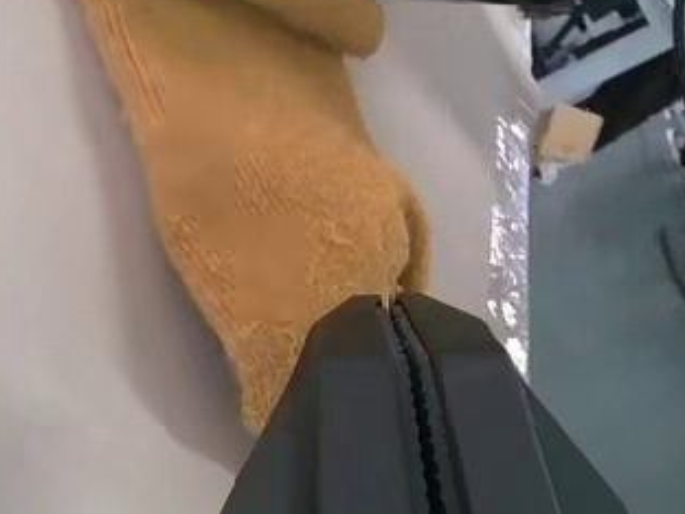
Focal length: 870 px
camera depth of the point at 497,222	25.7 cm
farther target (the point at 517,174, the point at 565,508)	the point at 517,174
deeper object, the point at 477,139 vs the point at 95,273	the point at 477,139
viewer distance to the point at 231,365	14.1 cm
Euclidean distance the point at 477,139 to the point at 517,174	2.3 cm
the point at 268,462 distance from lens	7.0 cm
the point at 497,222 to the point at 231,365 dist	13.5 cm
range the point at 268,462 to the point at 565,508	2.3 cm
